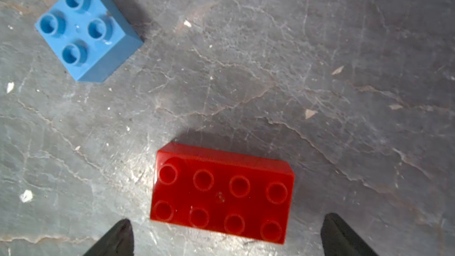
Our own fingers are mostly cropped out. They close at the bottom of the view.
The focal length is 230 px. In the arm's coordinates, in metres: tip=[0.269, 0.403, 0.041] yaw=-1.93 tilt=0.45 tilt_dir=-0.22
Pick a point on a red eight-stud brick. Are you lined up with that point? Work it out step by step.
Red eight-stud brick: at (222, 193)
Spot straight below the gripper: (227, 229)
Gap right in the image ~ -0.002 m
Gap up in the image ~ 0.015 m
Image right, in the arm's axes = (cos(yaw), sin(yaw)) = (cos(-1.93), sin(-1.93)) = (-0.352, -0.936)
Image up, in the arm's axes = (-sin(yaw), cos(yaw)) = (0.936, -0.352)
Move = gap right * image right + gap up * image up = -0.002 * (-0.352, -0.936) + 0.015 * (0.936, -0.352) = (0.015, -0.003) m
Goal = tip + move = (0.269, 0.403) + (0.015, -0.003) = (0.284, 0.400) m
Distance to move = sqrt(0.015**2 + (-0.003)**2) = 0.015 m
Lined up (within 0.02 m)? 0.015 < 0.02, so yes
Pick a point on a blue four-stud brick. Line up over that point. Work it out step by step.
Blue four-stud brick: at (86, 30)
Spot straight below the gripper: (227, 229)
Gap right in the image ~ -0.062 m
Gap up in the image ~ 0.082 m
Image right, in the arm's axes = (cos(yaw), sin(yaw)) = (cos(-1.93), sin(-1.93)) = (-0.352, -0.936)
Image up, in the arm's axes = (-sin(yaw), cos(yaw)) = (0.936, -0.352)
Move = gap right * image right + gap up * image up = -0.062 * (-0.352, -0.936) + 0.082 * (0.936, -0.352) = (0.099, 0.029) m
Goal = tip + move = (0.269, 0.403) + (0.099, 0.029) = (0.368, 0.432) m
Distance to move = sqrt(0.099**2 + 0.029**2) = 0.103 m
Already lined up (within 0.02 m)? 0.103 >= 0.02, so no
